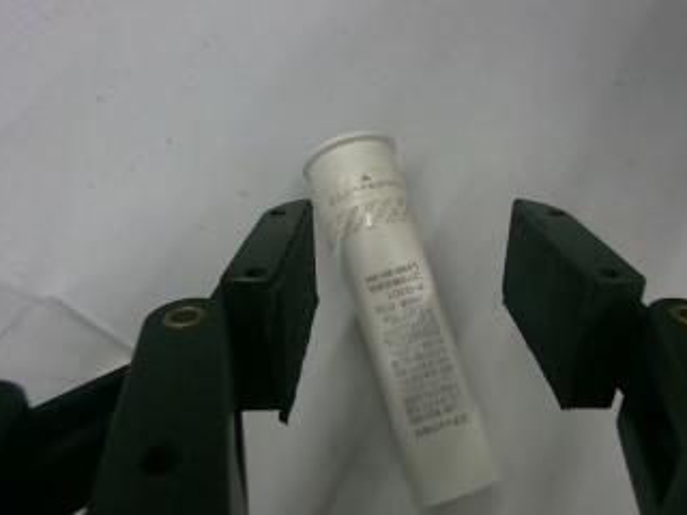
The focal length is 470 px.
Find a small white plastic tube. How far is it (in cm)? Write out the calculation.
Position in the image: (398, 312)
Edges: (362, 329), (441, 303)
Size in the image = √((441 - 362)² + (329 - 303)²) = 83 px
Actual size ≈ 2.0 cm
Distance from the camera = focal length · actual size / size in the image = 470 · 2.0 / 83 = 11.3 cm
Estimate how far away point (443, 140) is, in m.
0.150
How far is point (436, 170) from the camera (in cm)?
14.7
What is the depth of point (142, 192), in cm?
14.2
